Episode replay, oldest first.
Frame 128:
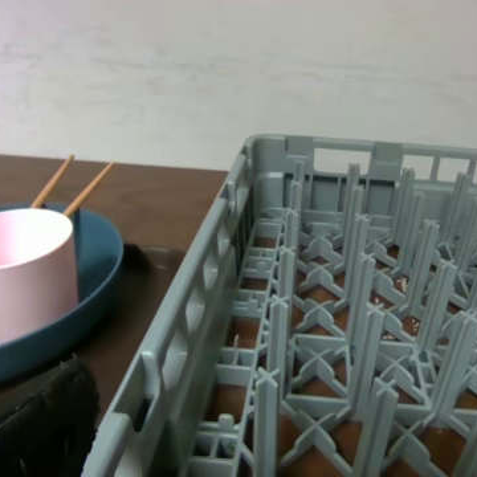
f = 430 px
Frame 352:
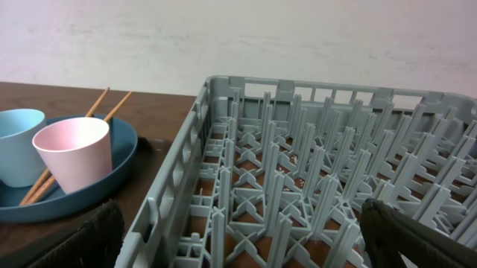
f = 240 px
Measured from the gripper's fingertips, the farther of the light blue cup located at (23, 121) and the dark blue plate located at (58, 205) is the light blue cup.
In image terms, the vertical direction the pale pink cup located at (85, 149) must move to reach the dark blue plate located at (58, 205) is down.
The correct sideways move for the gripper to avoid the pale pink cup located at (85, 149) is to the right.
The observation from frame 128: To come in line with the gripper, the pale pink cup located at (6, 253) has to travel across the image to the right.
